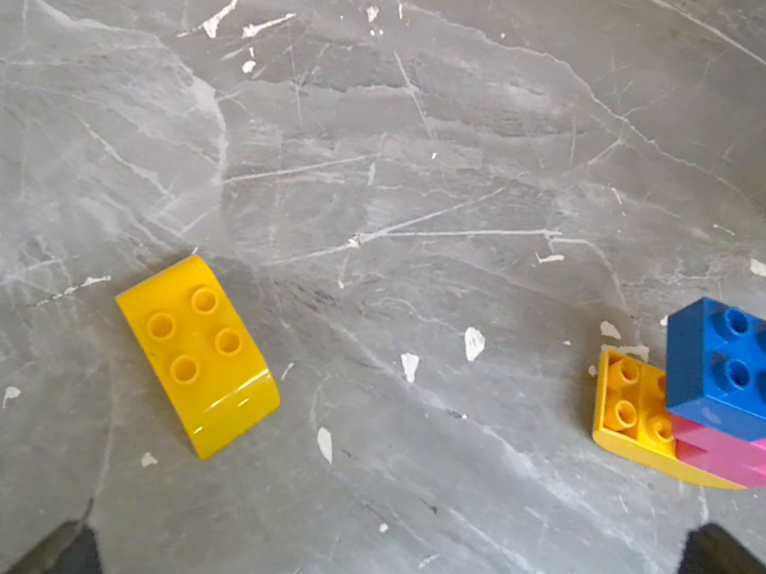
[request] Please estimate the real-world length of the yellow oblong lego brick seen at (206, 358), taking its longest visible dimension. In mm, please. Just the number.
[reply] 60
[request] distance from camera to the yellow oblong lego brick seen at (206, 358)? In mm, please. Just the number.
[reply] 201
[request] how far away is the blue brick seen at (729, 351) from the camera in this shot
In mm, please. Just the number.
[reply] 199
